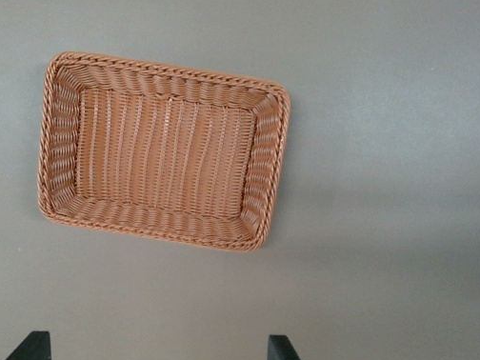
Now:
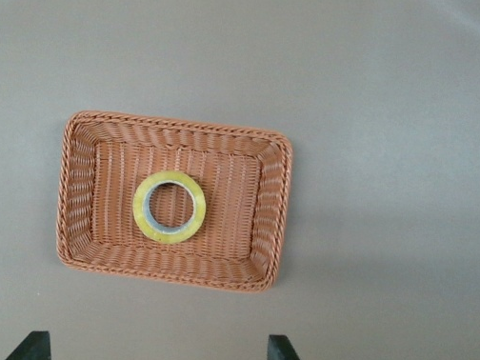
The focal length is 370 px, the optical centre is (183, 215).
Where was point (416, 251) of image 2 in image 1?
[409, 215]
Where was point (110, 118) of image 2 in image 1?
[95, 61]
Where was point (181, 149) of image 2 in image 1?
[172, 99]
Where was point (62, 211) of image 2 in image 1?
[44, 162]
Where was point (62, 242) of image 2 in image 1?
[44, 194]
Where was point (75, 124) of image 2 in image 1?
[58, 66]
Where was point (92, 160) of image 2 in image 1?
[77, 108]
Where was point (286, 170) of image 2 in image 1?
[282, 124]
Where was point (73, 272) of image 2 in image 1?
[56, 228]
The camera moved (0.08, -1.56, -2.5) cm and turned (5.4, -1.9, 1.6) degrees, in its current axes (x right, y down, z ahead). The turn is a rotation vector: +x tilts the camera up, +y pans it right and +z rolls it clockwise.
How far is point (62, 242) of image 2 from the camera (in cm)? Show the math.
Same point in image 1: (44, 194)
Lens distortion: small
Corrected for the turn = (44, 194) rotated by (-5.4, 1.9, -1.6) degrees = (58, 233)
Disparity in y = 233 - 242 = -9 px, too small to triangulate
Estimated depth ≈ 57.6 cm
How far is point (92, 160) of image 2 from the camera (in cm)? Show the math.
Same point in image 1: (77, 108)
Lens distortion: small
Corrected for the turn = (77, 108) rotated by (-5.4, 1.9, -1.6) degrees = (90, 148)
Disparity in y = 148 - 160 = -12 px
Pixels from centre = 148 - 215 = -67 px
Depth = (focal length * move down - pixels from centre * move ahead) / disparity = (370 * (-1.56) - (-67) * (-2.5)) / (-12) = (-577.2 - 167.5) / (-12) = -744.7 / (-12) = 62.1 cm
